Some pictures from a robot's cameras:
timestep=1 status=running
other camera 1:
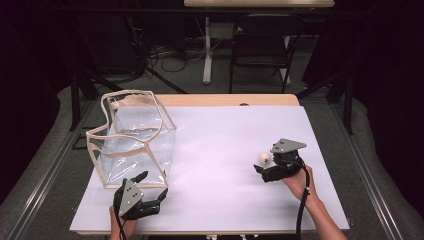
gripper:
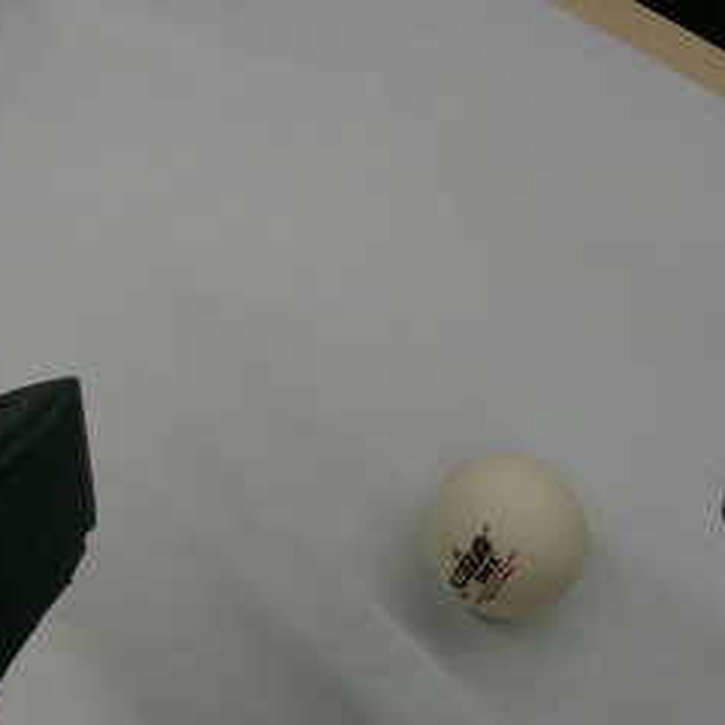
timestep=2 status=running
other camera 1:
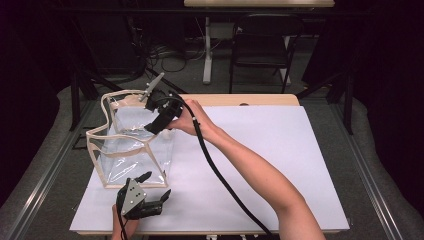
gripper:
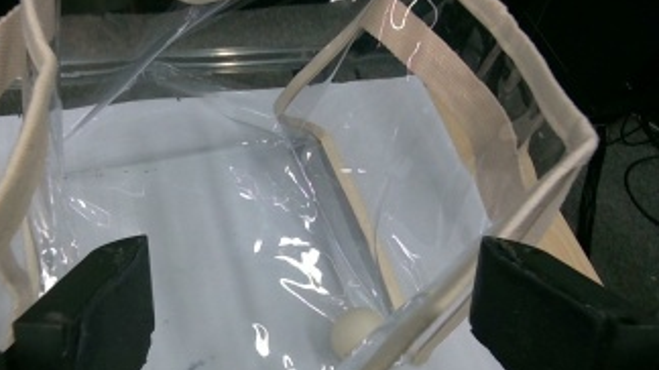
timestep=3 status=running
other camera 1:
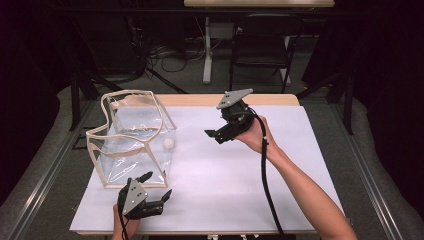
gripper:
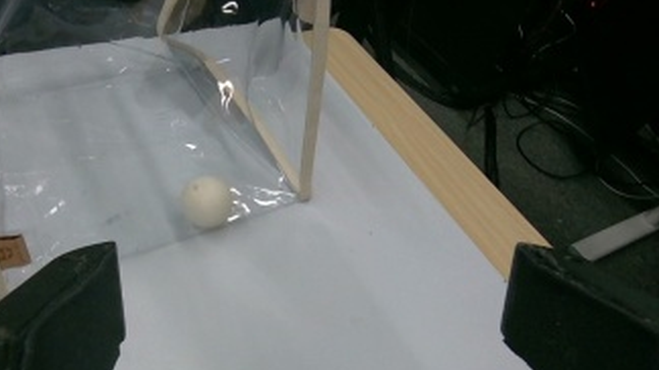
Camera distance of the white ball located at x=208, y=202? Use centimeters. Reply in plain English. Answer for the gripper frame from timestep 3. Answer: Around 33.3 cm.
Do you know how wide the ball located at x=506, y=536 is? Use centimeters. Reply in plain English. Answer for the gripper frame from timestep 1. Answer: It measures about 3.7 cm.
